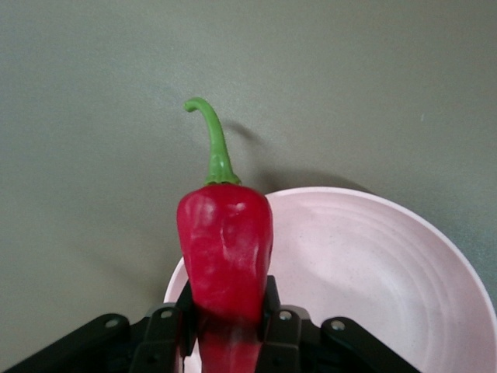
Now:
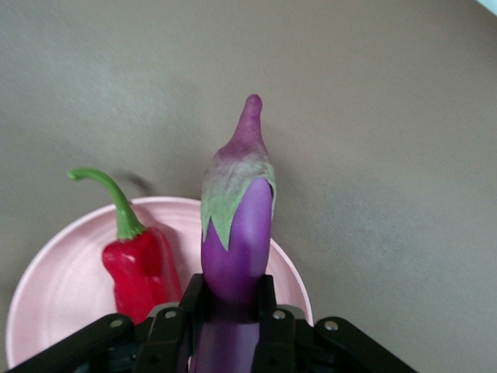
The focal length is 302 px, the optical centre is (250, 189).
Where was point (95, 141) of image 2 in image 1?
[250, 126]
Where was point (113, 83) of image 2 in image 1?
[274, 66]
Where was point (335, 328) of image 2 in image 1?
on the gripper
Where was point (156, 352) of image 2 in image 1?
on the gripper
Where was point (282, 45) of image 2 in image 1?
[472, 14]
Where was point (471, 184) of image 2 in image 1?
out of view
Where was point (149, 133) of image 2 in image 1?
[307, 118]
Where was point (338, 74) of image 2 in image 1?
out of view
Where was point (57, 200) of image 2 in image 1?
hidden
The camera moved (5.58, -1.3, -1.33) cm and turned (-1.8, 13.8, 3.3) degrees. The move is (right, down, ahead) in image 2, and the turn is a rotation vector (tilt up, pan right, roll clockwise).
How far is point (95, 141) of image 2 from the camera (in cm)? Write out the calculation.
Same point in image 1: (250, 126)
Lens distortion: small
Corrected for the turn = (250, 126) rotated by (1.8, -13.8, -3.3) degrees = (171, 116)
Disparity in x = 171 - 95 = 76 px
Pixels from centre = 171 - 250 = -79 px
Depth = (focal length * move right - pixels from centre * move ahead) / disparity = (302 * 5.58 - (-79) * (-1.33)) / 76 = (1685.16 - 105.07) / 76 = 1580.09 / 76 = 20.8 cm
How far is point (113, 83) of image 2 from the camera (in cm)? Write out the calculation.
Same point in image 1: (274, 66)
Lens distortion: small
Corrected for the turn = (274, 66) rotated by (1.8, -13.8, -3.3) degrees = (193, 54)
Disparity in x = 193 - 113 = 80 px
Pixels from centre = 193 - 250 = -57 px
Depth = (focal length * move right - pixels from centre * move ahead) / disparity = (302 * 5.58 - (-57) * (-1.33)) / 80 = (1685.16 - 75.81) / 80 = 1609.35 / 80 = 20.1 cm
